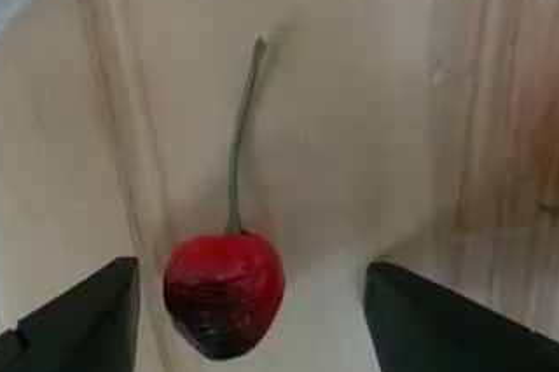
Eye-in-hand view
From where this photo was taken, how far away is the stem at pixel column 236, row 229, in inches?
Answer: Roughly 4.2 inches
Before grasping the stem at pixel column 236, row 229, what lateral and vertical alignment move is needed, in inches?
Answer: Left by 0.2 inches and up by 0.4 inches
